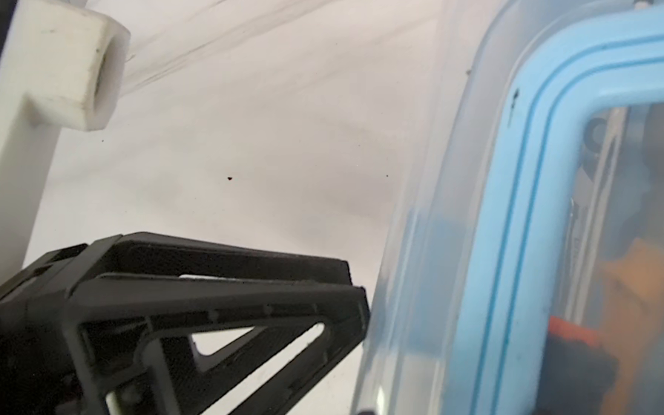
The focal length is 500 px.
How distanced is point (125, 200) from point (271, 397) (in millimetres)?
314

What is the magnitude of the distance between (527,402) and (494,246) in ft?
0.09

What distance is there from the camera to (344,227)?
29.0 centimetres

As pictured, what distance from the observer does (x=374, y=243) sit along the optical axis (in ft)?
0.90

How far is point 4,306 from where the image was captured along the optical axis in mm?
146

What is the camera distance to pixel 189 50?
42.9 cm

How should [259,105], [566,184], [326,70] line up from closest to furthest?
[566,184]
[326,70]
[259,105]

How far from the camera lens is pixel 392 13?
11.64 inches

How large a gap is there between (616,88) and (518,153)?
0.02m

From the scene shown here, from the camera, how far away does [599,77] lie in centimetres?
9.0

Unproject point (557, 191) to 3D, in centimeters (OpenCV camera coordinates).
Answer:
(4.4, -0.3, 9.2)

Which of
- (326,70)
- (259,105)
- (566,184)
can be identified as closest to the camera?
(566,184)

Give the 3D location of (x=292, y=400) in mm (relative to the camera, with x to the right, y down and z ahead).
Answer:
(-10, 55, 167)

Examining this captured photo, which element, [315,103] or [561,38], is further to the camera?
[315,103]

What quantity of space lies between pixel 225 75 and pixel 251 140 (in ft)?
0.21

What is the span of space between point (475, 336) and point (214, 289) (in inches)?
3.41

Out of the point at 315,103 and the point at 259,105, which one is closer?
the point at 315,103

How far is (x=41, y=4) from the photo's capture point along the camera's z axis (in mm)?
147

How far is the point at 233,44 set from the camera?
393 millimetres

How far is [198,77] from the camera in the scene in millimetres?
413

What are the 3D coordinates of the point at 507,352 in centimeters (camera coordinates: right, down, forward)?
(3.3, 2.6, 9.2)
